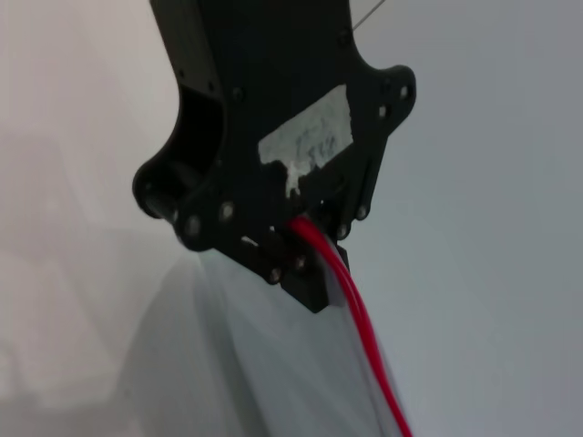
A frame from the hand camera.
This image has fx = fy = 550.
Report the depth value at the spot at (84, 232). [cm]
32.0 centimetres.
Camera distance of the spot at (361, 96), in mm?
128 millimetres.
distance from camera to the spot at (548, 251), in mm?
347 millimetres.
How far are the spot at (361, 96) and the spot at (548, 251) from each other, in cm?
26.5 centimetres.
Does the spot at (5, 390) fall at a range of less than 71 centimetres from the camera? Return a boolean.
True
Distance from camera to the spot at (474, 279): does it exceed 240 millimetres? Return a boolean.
True
